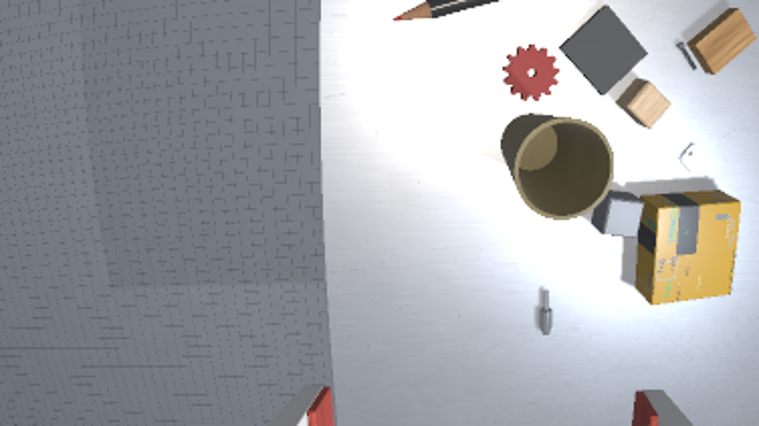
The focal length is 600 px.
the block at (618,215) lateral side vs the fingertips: Right
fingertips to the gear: 33.3 cm
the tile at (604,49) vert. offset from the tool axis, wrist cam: 14.3 cm up
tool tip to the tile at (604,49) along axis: 31.5 cm
